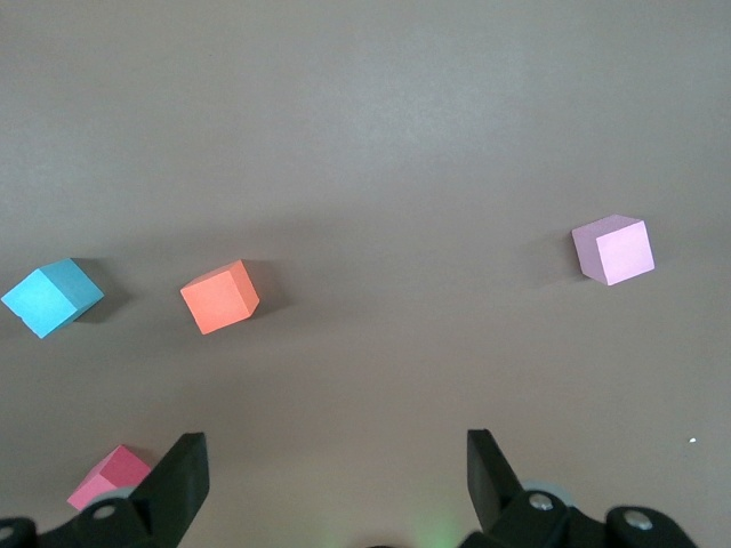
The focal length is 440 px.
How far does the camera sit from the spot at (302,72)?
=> approximately 500 millimeters
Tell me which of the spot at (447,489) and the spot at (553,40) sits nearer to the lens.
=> the spot at (553,40)
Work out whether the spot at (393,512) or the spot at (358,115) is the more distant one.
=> the spot at (393,512)
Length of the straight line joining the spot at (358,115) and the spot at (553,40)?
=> approximately 240 millimeters
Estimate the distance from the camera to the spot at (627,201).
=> approximately 554 millimeters
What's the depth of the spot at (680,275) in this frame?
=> approximately 582 millimeters
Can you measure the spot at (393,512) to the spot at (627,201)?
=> approximately 542 millimeters
